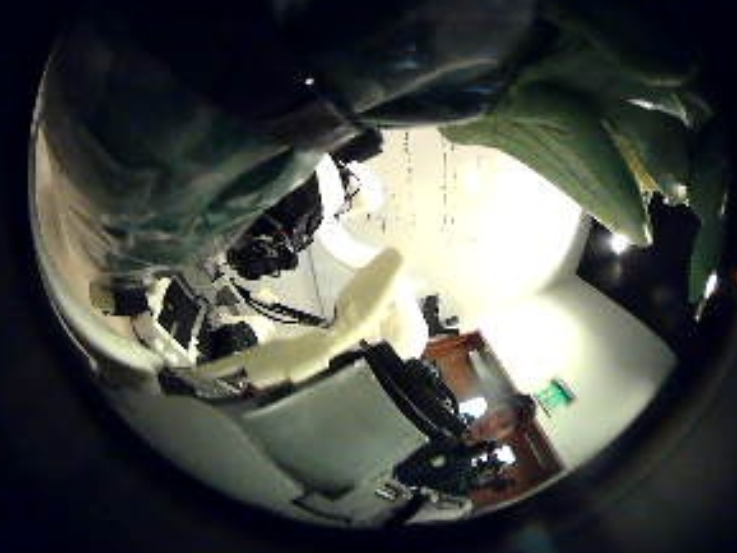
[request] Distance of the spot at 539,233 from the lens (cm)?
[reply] 116.5 cm
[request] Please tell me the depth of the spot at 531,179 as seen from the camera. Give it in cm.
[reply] 95.5 cm
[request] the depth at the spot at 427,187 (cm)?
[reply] 100.8 cm
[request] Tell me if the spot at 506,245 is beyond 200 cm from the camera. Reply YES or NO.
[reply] NO
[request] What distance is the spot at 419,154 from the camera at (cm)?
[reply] 90.7 cm
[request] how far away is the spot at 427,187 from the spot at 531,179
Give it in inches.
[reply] 31.3 in
